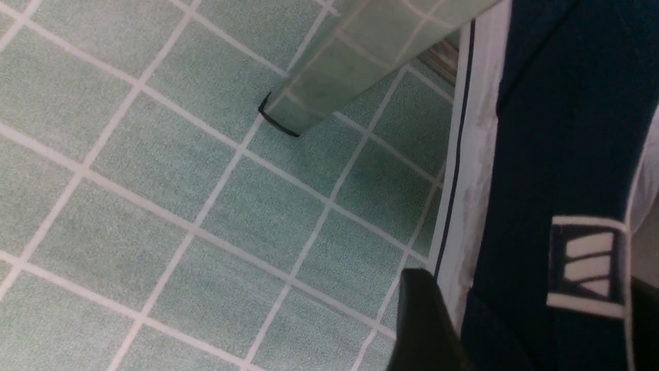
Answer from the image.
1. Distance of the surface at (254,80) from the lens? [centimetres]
about 21.8 centimetres
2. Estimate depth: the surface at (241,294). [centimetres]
about 20.7 centimetres
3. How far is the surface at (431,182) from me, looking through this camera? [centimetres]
about 24.8 centimetres
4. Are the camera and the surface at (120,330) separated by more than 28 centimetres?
no
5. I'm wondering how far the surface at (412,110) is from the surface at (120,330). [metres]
about 0.173 metres
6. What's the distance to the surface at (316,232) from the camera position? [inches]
about 8.8 inches
